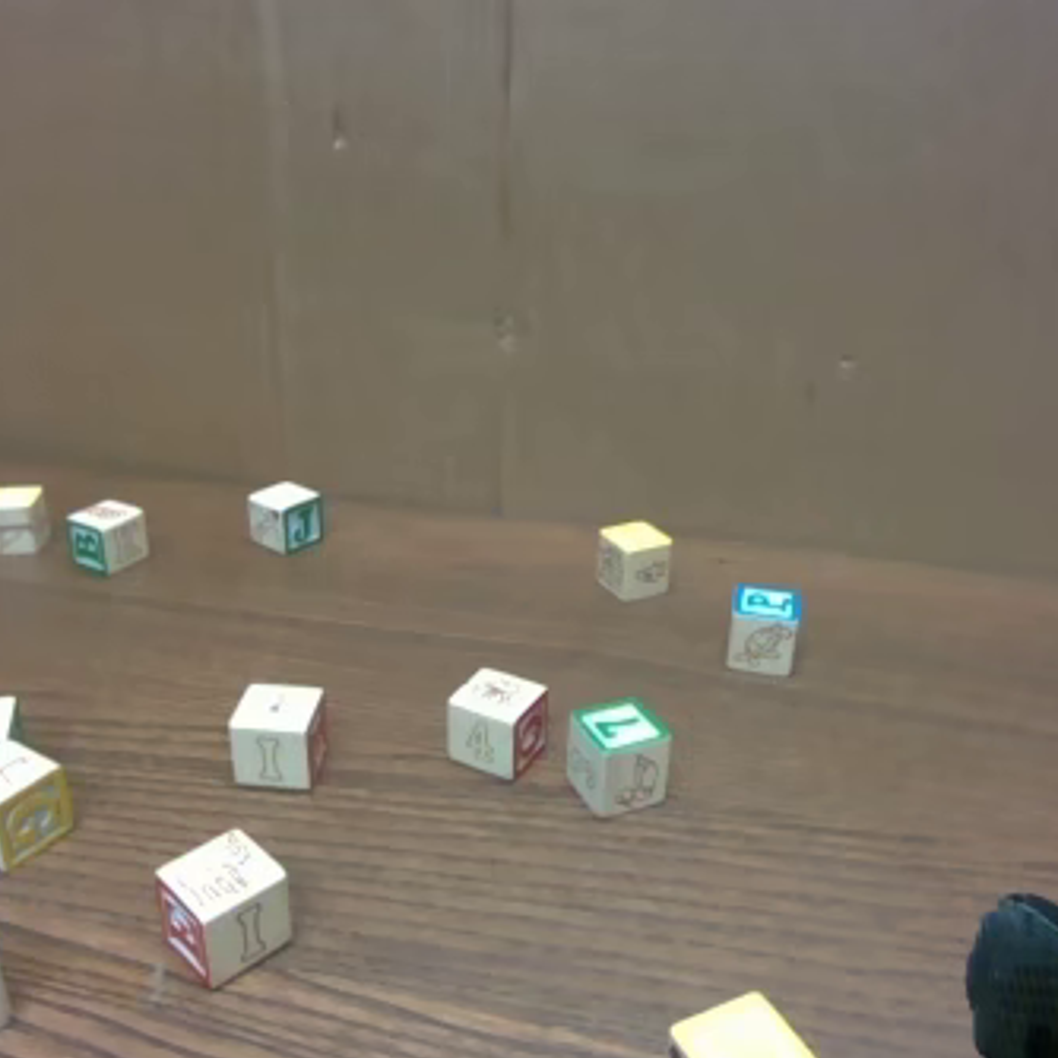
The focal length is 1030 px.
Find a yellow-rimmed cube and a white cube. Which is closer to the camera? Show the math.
Yellow-rimmed cube: pixel (635, 549), depth ≈ 53.0 cm
White cube: pixel (226, 913), depth ≈ 30.7 cm
Comparison: 30.7 < 53.0
Closer: white cube
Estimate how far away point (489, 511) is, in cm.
65.1
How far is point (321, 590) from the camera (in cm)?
55.4
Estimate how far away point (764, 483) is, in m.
0.596
